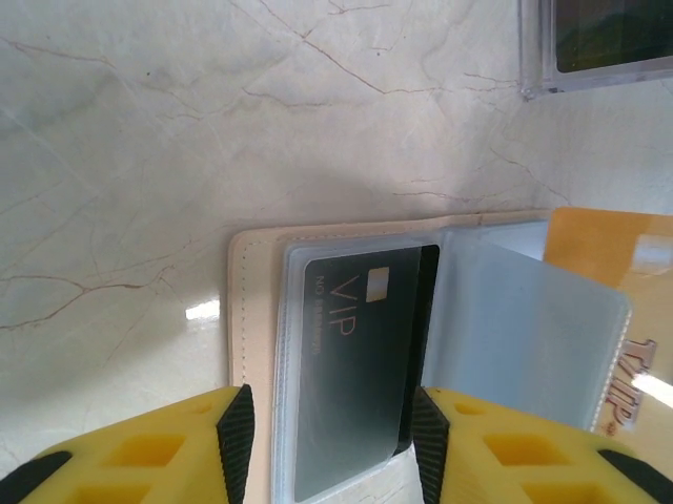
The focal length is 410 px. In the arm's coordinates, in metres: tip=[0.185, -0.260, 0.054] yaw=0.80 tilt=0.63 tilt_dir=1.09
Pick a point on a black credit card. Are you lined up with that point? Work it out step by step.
Black credit card: at (362, 368)
Going straight down, the gripper lands at: (258, 342)
Gap right in the image ≈ 0.035 m
Gap up in the image ≈ -0.019 m
Image right, in the arm's axes = (cos(yaw), sin(yaw)) = (cos(0.80), sin(0.80)) = (0.697, 0.717)
Image up, in the arm's axes = (-sin(yaw), cos(yaw)) = (-0.717, 0.697)
Move = gap right * image right + gap up * image up = 0.035 * (0.697, 0.717) + (-0.019) * (-0.717, 0.697) = (0.038, 0.012) m
Goal = tip + move = (0.185, -0.260) + (0.038, 0.012) = (0.223, -0.248) m
Length of the move = sqrt(0.038^2 + 0.012^2) = 0.040 m
Lined up (within 0.02 m)? 0.040 >= 0.02, so no
